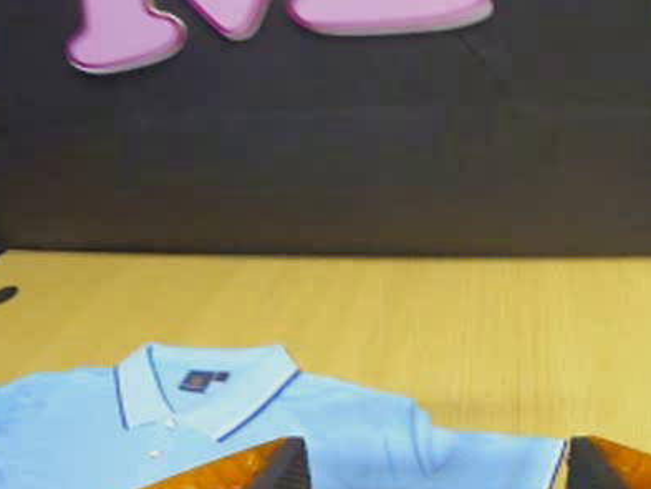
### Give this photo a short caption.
Light blue polo shirt on a wooden surface

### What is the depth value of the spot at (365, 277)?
around 59.9 cm

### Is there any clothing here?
Yes, a garment is lying on the wooden surface.

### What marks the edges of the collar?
A dark blue stripe runs along the collar's edges.

